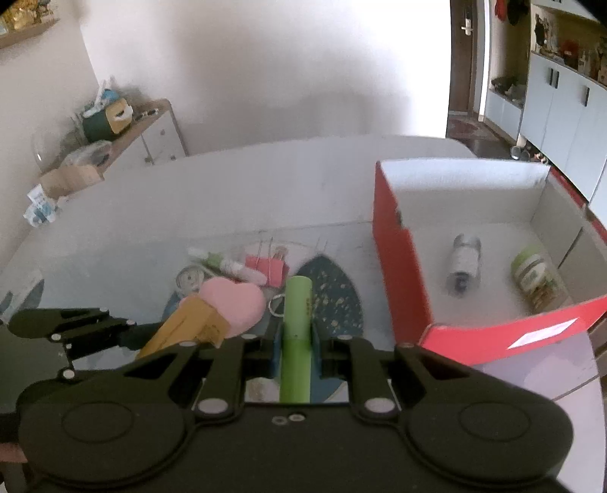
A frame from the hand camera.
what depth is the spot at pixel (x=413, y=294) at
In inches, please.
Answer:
Approximately 7.9 in
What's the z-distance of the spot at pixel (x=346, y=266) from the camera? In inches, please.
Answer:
Approximately 13.4 in
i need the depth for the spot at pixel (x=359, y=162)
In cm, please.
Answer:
Approximately 49.6 cm
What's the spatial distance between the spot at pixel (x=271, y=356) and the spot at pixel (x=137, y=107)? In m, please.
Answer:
Approximately 1.375 m
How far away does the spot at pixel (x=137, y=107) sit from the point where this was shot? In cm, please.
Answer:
Approximately 100.8 cm
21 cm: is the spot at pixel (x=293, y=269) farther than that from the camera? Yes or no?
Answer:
Yes
